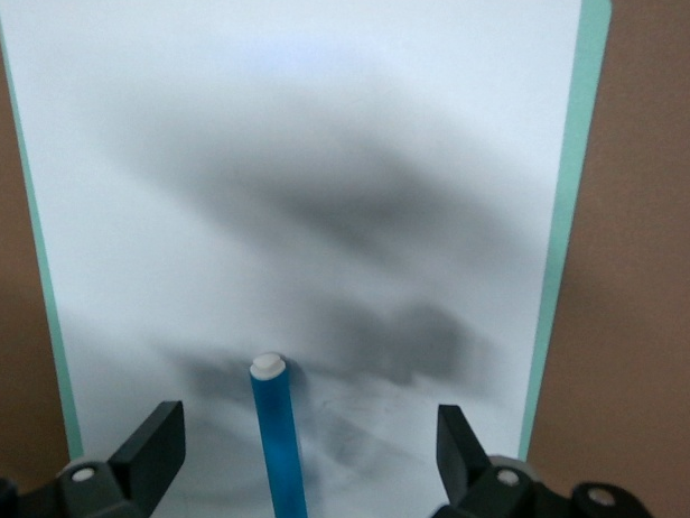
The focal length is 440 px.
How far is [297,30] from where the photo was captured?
0.517ft

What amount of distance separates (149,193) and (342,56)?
3.70 inches

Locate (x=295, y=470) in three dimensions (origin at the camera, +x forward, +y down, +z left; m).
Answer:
(0.194, 0.095, 0.022)

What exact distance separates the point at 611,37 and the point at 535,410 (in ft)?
0.506

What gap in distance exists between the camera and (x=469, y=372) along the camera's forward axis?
191 mm

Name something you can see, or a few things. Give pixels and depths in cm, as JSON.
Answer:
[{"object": "blue marker", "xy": [277, 435], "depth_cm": 18.7}, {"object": "whiteboard", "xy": [318, 211], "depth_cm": 17.5}]

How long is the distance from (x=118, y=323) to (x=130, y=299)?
0.045 ft

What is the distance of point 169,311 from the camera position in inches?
7.49

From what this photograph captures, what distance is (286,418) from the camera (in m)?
0.186

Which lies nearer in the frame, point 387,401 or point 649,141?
point 649,141

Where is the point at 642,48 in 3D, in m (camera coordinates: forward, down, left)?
(0.154, -0.075, -0.107)

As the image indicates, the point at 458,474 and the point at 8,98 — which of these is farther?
the point at 8,98

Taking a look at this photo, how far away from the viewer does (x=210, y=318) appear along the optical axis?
0.624 feet

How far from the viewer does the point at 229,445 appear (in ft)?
0.682

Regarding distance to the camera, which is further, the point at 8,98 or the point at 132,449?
the point at 8,98

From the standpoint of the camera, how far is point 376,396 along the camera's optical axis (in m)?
0.196

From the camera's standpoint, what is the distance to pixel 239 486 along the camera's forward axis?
8.42 inches

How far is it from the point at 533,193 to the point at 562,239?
0.075ft
